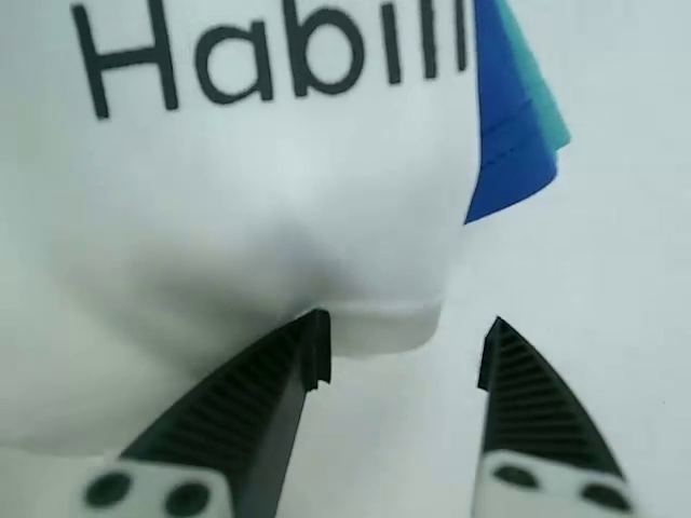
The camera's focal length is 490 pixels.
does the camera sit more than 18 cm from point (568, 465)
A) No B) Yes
A

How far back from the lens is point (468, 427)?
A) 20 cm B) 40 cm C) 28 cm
A

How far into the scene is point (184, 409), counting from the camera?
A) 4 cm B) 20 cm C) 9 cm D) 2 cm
C

